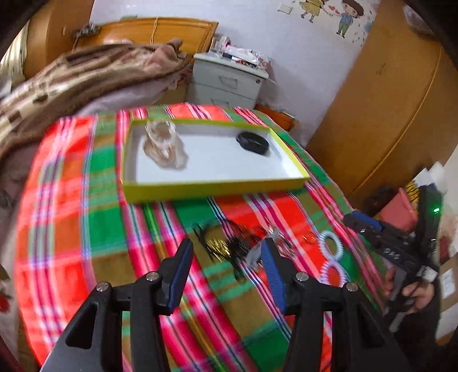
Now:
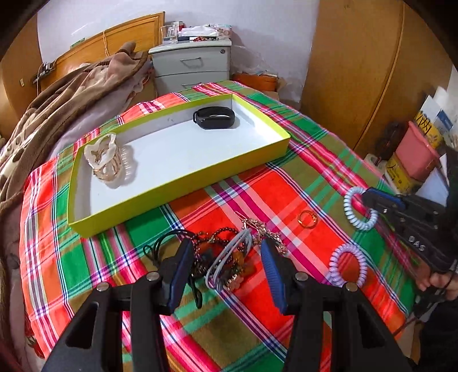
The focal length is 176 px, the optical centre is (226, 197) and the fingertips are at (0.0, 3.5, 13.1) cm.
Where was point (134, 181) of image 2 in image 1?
[184, 170]
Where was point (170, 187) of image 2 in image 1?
[217, 185]
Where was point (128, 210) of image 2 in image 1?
[178, 192]
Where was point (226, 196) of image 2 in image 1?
[259, 206]
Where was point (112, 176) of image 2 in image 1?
[166, 159]
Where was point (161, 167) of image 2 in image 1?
[209, 167]
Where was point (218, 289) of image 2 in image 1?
[246, 270]
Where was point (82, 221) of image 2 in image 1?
[135, 186]
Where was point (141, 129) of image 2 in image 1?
[191, 128]
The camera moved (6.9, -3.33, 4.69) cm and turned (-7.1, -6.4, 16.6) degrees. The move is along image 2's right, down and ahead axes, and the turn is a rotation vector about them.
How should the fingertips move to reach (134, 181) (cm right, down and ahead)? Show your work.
Same point in image 1: (184, 170)
Lens distortion: too large to triangulate
Depth ≈ 19.6 cm
Right of the camera ≈ -11.4 cm
Down from the camera ≈ -1.9 cm
From the fingertips = (right, down, depth) − fingertips = (-11.4, -1.9, 19.6) − (0.0, 3.5, 13.1) = (-11.4, -5.4, 6.5) cm
Between the fingers? no
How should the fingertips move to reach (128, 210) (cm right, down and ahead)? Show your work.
Same point in image 1: (178, 192)
Lens distortion: too large to triangulate
Depth ≈ 15.6 cm
Right of the camera ≈ -9.7 cm
Down from the camera ≈ 1.3 cm
From the fingertips = (right, down, depth) − fingertips = (-9.7, 1.3, 15.6) − (0.0, 3.5, 13.1) = (-9.7, -2.2, 2.5) cm
Between the fingers? no
